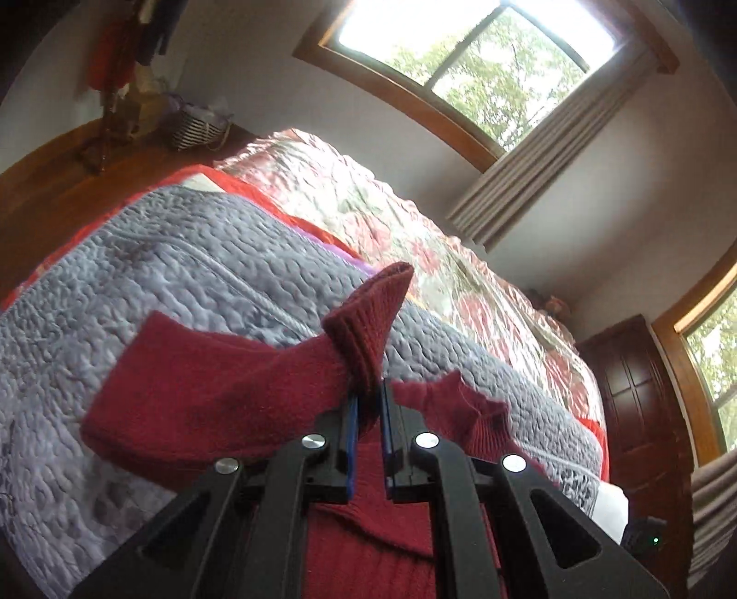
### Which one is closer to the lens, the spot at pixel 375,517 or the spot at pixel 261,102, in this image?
spot at pixel 375,517

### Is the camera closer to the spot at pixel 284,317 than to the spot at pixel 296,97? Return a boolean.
True

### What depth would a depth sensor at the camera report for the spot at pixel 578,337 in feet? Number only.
5.2

